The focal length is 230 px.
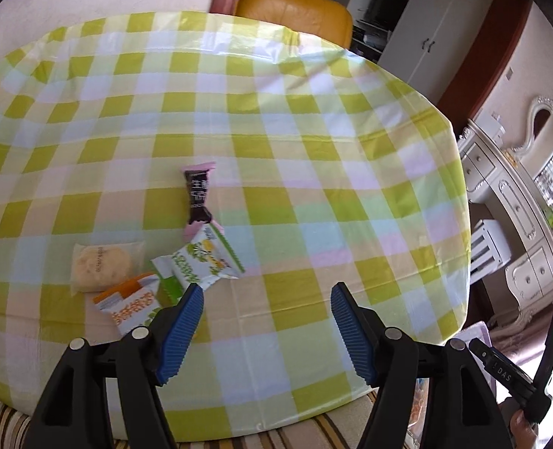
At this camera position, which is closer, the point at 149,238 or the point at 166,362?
the point at 166,362

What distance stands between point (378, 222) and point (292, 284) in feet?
0.559

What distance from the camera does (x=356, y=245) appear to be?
0.903 ft

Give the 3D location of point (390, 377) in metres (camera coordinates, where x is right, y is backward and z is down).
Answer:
(0.035, -0.053, 0.045)

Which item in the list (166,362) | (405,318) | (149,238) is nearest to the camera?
(166,362)

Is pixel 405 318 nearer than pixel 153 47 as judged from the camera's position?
Yes

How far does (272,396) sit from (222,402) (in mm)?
41

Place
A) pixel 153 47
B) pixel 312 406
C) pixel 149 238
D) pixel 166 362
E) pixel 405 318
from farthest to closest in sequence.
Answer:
1. pixel 153 47
2. pixel 405 318
3. pixel 149 238
4. pixel 312 406
5. pixel 166 362

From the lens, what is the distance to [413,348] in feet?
0.206

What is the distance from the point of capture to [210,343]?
167 mm

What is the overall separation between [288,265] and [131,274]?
0.149 m

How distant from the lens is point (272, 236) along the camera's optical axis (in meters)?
0.247

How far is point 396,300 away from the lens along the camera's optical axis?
0.807ft

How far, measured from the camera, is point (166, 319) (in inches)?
3.13

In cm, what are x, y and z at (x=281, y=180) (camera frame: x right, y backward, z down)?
(0.6, -30.2, -5.7)

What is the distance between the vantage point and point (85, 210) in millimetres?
191

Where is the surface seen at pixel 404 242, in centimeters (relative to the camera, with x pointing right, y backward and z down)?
(19.0, -30.8, 2.6)

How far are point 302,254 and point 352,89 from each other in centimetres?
39.1

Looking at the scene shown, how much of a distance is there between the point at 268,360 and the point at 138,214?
0.189 meters

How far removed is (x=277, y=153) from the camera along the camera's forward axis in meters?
0.331

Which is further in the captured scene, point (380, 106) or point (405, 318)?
point (380, 106)

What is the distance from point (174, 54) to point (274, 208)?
1.241 feet

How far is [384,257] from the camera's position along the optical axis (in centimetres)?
28.0
